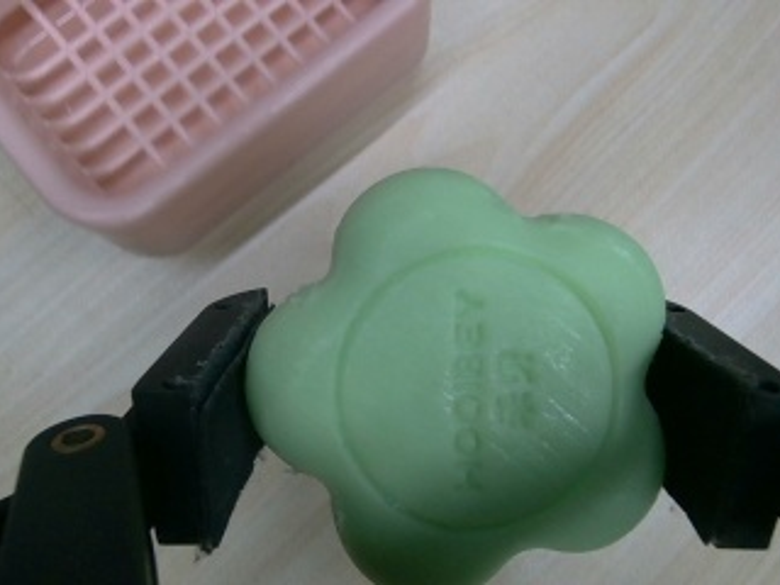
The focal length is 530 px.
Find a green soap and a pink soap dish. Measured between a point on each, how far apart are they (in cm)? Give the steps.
Green soap: at (447, 366), depth ≈ 7.0 cm
Pink soap dish: at (152, 103), depth ≈ 14.8 cm
Difference in the image plane ≈ 9.8 cm
Depth difference = 14.8 - 7.0 = 7.8 cm
Straight-line distance = √(difference in the image plane² + depth difference²) = √(9.8² + 7.8²) = 12.5 cm
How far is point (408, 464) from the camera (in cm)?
7.2
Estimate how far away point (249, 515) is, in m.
0.155
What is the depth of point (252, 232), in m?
0.162
